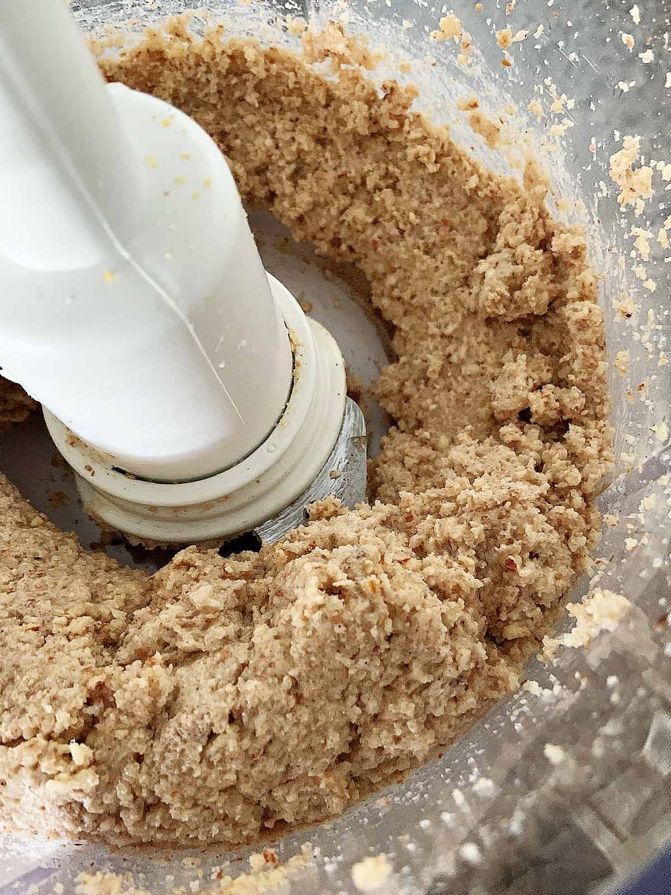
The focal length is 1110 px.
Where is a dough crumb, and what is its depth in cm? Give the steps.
Location: (590, 620)
Edge pixels: (543, 653), (623, 596)
Apparent size = sqrt((623 - 543)**2 + (653 - 596)**2) = 98 px
Physical size ~ 1.8 cm
Distance from the camera = focal length * physical size / apparent size = 1110 * 1.8 / 98 = 20.4 cm
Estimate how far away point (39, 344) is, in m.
0.17
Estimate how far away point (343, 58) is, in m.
0.26
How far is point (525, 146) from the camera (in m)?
0.25
